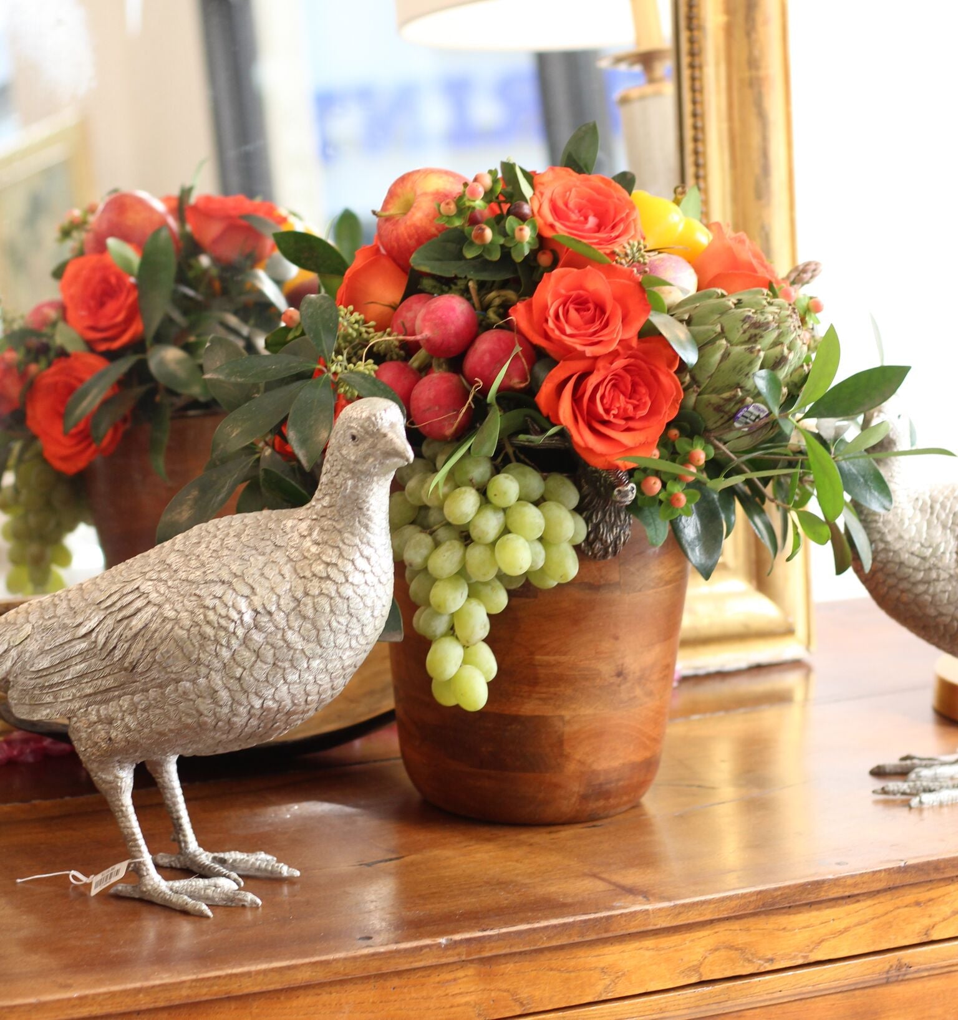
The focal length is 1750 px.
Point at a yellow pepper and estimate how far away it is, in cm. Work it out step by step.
Location: (669, 227)
Opposite edges: (632, 196), (701, 252)
Size in pixels = √((701 − 632)² + (252 − 196)²) = 89 px
Real size ≈ 5.5 cm
Distance = focal length × real size / size in pixels = 1750 × 5.5 / 89 = 108.1 cm
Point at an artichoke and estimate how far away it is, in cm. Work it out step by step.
Location: (740, 358)
Opposite edges: (730, 448), (750, 291)
Size in pixels = √((750 − 730)² + (448 − 291)²) = 158 px
Real size ≈ 9.3 cm
Distance = focal length × real size / size in pixels = 1750 × 9.3 / 158 = 103.0 cm
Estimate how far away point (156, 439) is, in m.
1.28
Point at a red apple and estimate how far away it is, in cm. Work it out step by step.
Location: (414, 211)
Opposite edges: (386, 253), (442, 171)
Size in pixels = √((442 − 386)² + (253 − 171)²) = 99 px
Real size ≈ 6.1 cm
Distance = focal length × real size / size in pixels = 1750 × 6.1 / 99 = 107.8 cm
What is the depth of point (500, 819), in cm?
111.9
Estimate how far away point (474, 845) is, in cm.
108.7
